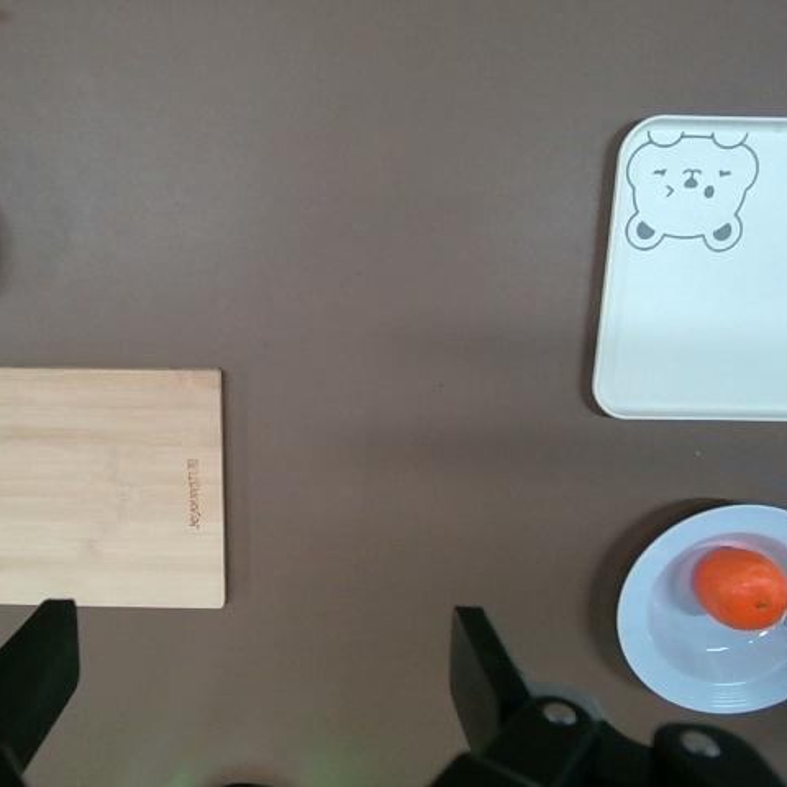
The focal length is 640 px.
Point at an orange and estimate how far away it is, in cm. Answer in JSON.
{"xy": [740, 587], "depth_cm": 58.2}
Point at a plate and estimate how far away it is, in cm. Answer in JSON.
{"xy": [661, 640], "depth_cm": 64.1}
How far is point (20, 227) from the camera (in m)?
0.564
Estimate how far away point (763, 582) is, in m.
0.577
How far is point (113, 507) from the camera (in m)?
0.607
